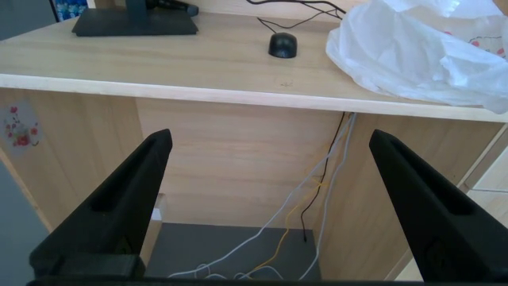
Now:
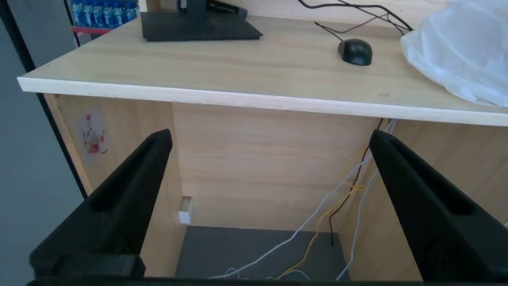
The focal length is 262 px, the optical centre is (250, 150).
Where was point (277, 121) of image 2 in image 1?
[239, 117]
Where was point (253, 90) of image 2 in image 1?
[151, 81]
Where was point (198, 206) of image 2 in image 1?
[171, 203]
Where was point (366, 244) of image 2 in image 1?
[332, 240]
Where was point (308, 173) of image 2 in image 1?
[275, 169]
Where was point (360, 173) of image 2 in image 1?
[327, 169]
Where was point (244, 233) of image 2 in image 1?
[217, 229]
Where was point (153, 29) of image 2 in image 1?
[89, 25]
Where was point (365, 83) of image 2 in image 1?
[275, 74]
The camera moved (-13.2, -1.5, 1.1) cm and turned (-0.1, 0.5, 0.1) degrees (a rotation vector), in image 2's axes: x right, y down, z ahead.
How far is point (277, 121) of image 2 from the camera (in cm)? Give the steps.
In image 1: (239, 117)
Lens distortion: small
Corrected for the turn = (239, 117) rotated by (0.1, -0.5, -0.1) degrees = (237, 117)
Disparity in x = 237 - 277 = -40 px
Pixels from centre = 237 - 250 = -13 px
Depth = (focal length * move right - pixels from centre * move ahead) / disparity = (262 * (-13.2) - (-13) * 1.1) / (-40) = (-3458.4 - (-14.3)) / (-40) = -3444.1 / (-40) = 86.1 cm
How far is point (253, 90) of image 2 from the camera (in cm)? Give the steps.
In image 1: (151, 81)
Lens distortion: small
Corrected for the turn = (151, 81) rotated by (0.1, -0.5, -0.1) degrees = (148, 80)
Disparity in x = 148 - 253 = -105 px
Pixels from centre = 148 - 250 = -102 px
Depth = (focal length * move right - pixels from centre * move ahead) / disparity = (262 * (-13.2) - (-102) * 1.1) / (-105) = (-3458.4 - (-112.2)) / (-105) = -3346.2 / (-105) = 31.9 cm
